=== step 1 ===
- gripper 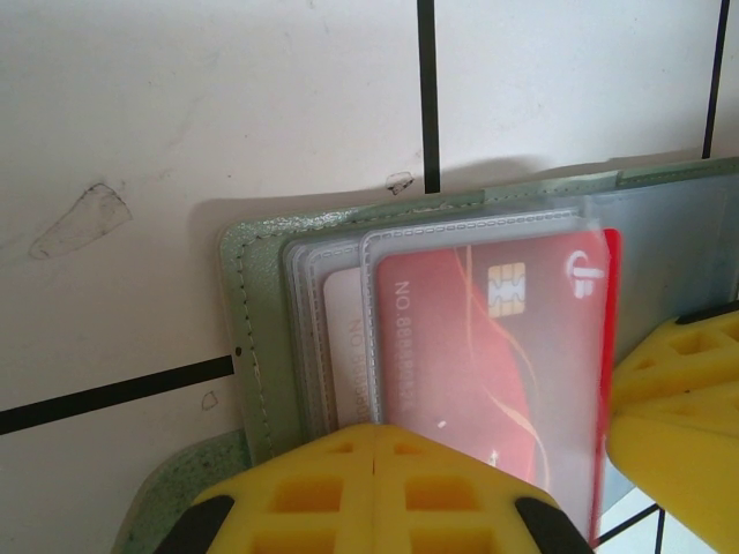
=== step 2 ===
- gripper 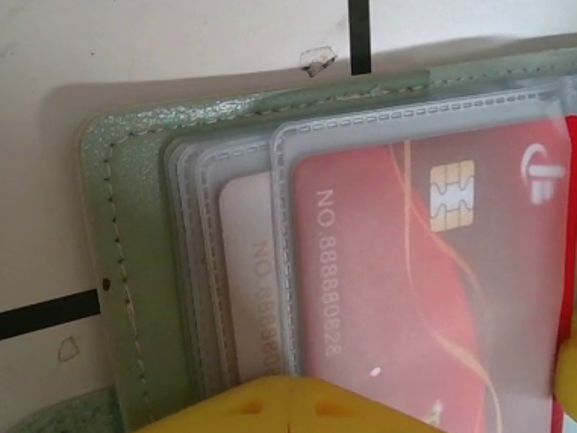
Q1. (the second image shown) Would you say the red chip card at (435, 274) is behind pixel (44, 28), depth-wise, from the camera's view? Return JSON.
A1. {"estimate": true}

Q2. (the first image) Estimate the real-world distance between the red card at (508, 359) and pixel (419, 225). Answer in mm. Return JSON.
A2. {"estimate_mm": 34}

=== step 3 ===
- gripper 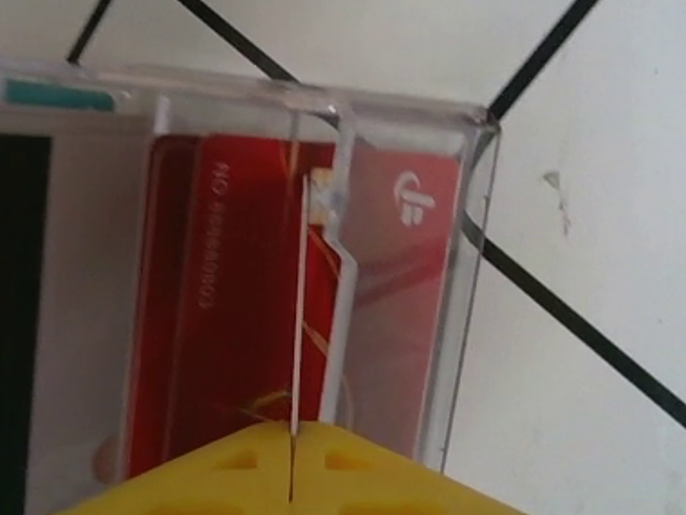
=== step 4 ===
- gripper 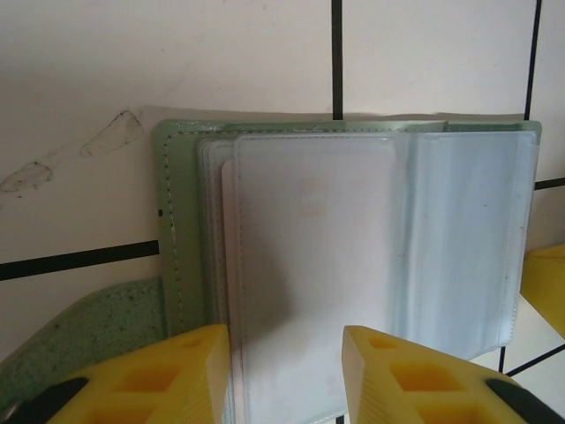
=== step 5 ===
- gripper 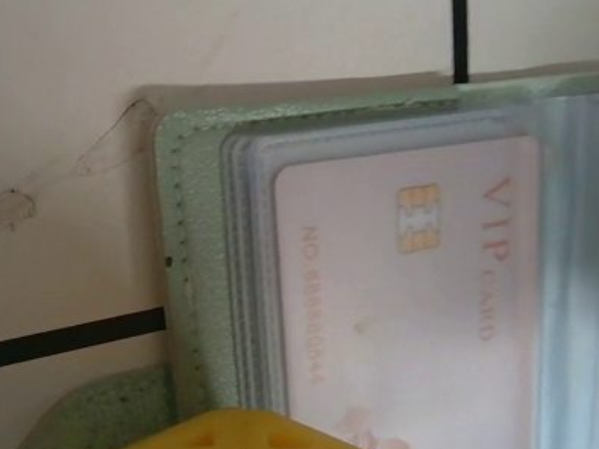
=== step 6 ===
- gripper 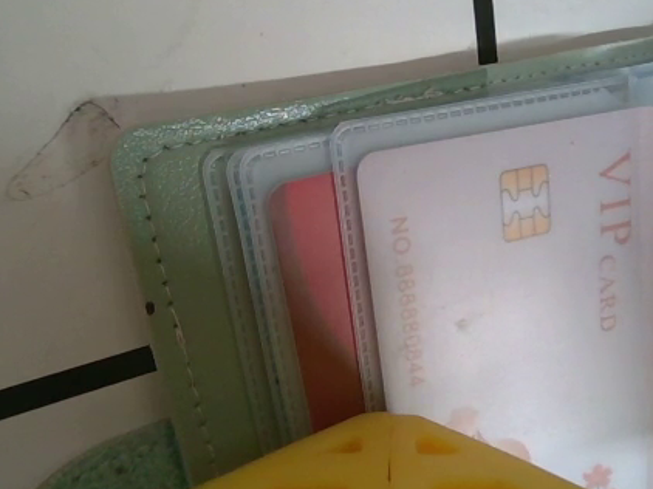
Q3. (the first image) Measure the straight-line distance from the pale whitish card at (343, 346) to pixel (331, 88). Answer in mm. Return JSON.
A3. {"estimate_mm": 48}

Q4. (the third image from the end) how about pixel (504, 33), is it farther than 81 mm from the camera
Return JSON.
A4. {"estimate": true}

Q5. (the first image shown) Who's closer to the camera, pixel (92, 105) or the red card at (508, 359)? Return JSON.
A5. {"estimate": "pixel (92, 105)"}

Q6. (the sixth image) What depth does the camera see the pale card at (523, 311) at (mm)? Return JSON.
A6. {"estimate_mm": 99}

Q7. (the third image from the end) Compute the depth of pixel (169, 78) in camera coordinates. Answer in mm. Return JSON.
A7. {"estimate_mm": 87}

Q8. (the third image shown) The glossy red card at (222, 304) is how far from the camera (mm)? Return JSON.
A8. {"estimate_mm": 129}

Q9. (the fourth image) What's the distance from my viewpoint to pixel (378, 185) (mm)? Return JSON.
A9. {"estimate_mm": 112}

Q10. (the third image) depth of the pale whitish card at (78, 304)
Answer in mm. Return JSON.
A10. {"estimate_mm": 136}

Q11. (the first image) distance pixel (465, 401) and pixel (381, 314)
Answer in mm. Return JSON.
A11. {"estimate_mm": 27}

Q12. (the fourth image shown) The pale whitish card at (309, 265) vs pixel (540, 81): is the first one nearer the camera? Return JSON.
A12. {"estimate": true}

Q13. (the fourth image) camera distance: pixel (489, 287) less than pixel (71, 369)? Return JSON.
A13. {"estimate": false}

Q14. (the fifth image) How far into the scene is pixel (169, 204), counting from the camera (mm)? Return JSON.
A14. {"estimate_mm": 92}

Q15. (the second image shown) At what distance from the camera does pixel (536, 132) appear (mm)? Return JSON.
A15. {"estimate_mm": 103}

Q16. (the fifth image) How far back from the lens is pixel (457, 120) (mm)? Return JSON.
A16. {"estimate_mm": 111}

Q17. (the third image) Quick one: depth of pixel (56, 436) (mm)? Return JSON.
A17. {"estimate_mm": 142}

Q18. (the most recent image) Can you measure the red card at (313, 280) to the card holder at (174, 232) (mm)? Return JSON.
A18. {"estimate_mm": 20}

